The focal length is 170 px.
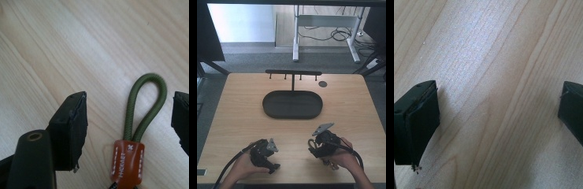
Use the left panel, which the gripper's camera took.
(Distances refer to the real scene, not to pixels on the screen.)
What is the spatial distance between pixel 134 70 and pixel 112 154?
0.264 ft

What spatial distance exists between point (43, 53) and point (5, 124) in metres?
0.074

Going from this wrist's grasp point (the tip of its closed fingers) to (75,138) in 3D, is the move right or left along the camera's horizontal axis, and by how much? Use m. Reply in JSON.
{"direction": "left", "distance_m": 0.031}

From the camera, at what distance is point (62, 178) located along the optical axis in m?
0.147

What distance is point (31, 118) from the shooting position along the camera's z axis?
0.162m

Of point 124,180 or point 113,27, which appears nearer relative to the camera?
point 124,180

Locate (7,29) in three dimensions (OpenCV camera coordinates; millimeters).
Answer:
(-88, -67, 186)

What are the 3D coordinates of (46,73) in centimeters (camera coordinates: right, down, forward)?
(-4.5, -2.0, 17.1)

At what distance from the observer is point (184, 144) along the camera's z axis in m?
0.082

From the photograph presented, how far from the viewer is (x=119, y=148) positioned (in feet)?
0.448

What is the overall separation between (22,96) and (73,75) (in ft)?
0.167

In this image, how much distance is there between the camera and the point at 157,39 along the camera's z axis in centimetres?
16.7

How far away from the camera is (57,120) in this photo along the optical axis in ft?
0.241

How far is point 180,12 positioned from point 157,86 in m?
0.087

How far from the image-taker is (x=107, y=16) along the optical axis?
179mm

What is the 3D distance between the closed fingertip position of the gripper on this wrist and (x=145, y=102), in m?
0.049

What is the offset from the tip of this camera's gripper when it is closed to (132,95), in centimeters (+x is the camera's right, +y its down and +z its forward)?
(1.1, -0.5, 3.6)

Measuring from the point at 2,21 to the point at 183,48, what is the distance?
18.7cm

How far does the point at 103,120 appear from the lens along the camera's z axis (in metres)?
0.154

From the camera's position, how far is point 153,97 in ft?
0.504

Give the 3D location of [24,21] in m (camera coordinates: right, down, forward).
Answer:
(-0.071, -0.076, 0.187)

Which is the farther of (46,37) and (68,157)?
(46,37)

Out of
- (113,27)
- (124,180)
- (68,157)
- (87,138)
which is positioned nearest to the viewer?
(68,157)

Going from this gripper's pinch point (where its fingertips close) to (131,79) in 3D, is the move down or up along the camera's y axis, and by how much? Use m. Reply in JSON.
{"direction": "up", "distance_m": 0.020}

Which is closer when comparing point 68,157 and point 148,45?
point 68,157

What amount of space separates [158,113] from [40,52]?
128 millimetres

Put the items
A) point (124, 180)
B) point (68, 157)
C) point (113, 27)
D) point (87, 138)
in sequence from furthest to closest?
point (113, 27), point (87, 138), point (124, 180), point (68, 157)
